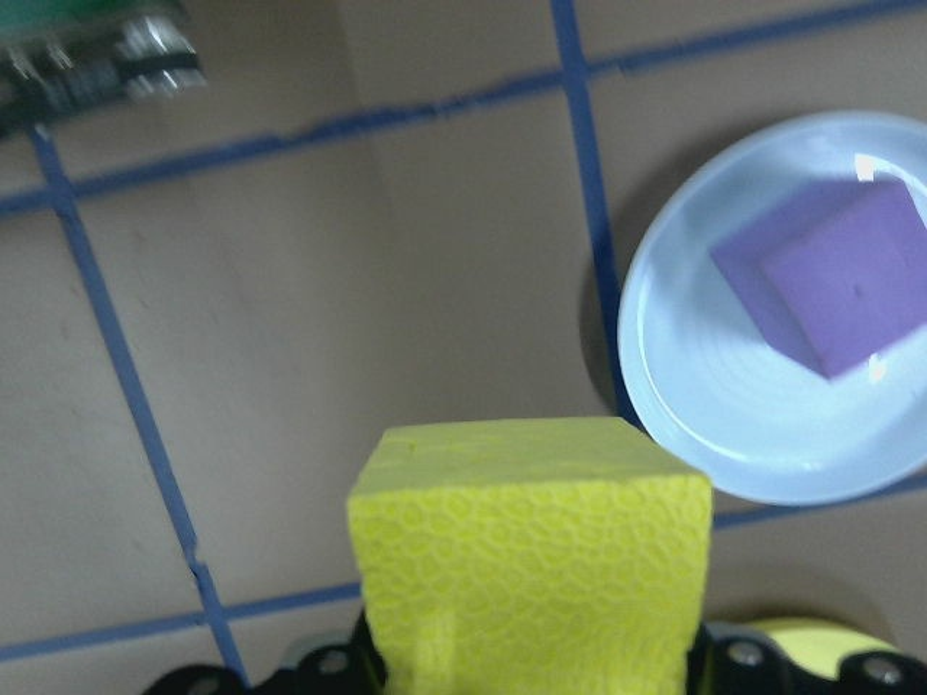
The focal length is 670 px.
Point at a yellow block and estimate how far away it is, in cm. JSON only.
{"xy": [530, 558], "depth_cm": 11.5}
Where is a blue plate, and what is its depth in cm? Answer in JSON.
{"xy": [703, 340], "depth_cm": 33.5}
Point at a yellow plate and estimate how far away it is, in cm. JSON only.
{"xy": [791, 636], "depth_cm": 37.8}
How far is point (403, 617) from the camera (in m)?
0.12
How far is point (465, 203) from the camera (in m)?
0.31
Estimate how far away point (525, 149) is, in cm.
30.5
